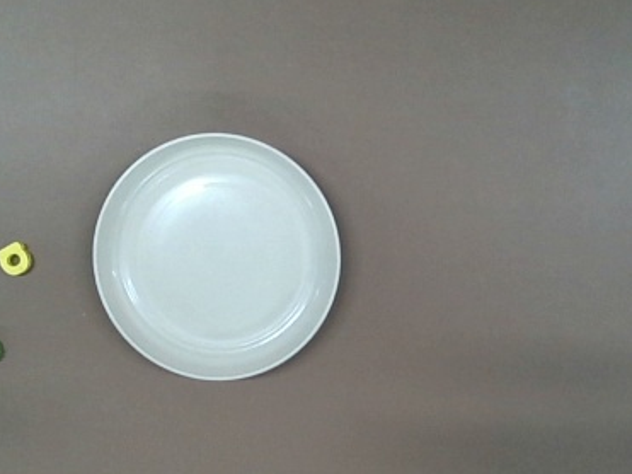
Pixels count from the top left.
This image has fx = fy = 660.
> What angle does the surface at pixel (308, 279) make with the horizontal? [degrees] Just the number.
26
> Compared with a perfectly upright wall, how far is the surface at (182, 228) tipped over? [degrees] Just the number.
88
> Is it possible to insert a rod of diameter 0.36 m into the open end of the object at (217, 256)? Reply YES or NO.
NO
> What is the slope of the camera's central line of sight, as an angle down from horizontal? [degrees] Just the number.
87
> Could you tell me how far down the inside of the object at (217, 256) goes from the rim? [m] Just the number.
0.02
